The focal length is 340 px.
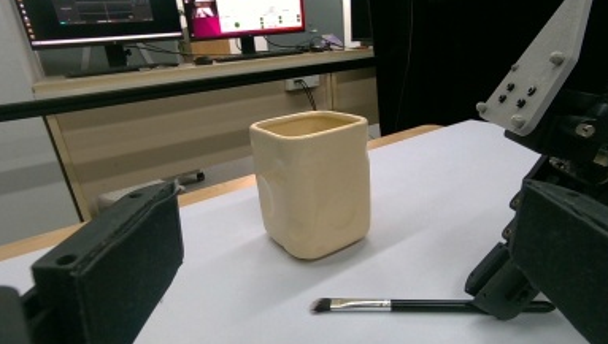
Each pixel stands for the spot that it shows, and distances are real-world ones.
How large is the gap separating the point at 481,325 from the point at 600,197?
0.10 meters

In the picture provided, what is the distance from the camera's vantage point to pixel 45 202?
1201 millimetres

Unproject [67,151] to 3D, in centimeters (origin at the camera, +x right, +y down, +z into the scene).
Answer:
(-84.7, -7.4, 122.9)

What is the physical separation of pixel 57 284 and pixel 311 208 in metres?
0.21

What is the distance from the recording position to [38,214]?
120.1cm

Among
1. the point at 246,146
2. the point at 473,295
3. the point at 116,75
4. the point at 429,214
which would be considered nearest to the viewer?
the point at 473,295

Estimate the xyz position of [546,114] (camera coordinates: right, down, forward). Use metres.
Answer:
(0.125, -0.029, 0.174)

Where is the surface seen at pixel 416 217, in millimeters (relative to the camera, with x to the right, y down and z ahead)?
(112, 46, 339)

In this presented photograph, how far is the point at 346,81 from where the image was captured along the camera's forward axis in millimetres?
1772

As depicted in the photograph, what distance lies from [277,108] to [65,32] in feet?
3.07

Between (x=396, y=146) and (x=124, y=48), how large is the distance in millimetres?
1631

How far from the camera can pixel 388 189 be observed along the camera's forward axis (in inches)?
16.19

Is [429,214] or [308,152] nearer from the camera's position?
[308,152]

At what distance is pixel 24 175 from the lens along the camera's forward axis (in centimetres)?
114.8

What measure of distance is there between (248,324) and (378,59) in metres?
1.43

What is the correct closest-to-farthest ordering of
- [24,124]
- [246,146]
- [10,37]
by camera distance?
[10,37] → [24,124] → [246,146]

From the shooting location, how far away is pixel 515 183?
394 millimetres

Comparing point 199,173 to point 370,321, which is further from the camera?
point 199,173

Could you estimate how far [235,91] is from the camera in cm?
148.4

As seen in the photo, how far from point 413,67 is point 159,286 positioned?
1.57 metres

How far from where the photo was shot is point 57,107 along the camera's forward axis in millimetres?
917

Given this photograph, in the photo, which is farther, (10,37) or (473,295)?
(10,37)

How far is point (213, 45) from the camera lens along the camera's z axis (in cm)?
196.7
